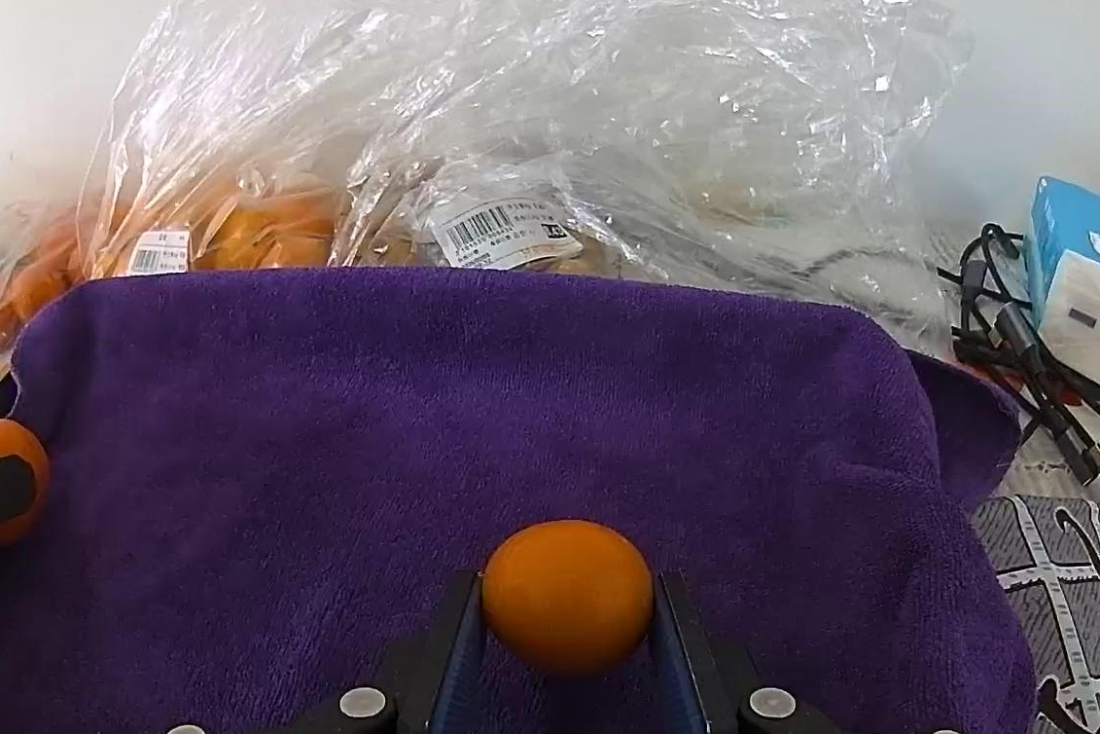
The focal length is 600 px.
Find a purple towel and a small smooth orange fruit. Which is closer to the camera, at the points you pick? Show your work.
Purple towel: pixel (282, 457), depth: about 17.6 cm
Small smooth orange fruit: pixel (568, 589), depth: about 10.3 cm
Depths: 10.3 < 17.6
Answer: small smooth orange fruit
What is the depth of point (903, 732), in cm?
9.5
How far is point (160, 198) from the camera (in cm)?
24.7
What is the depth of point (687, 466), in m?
0.170
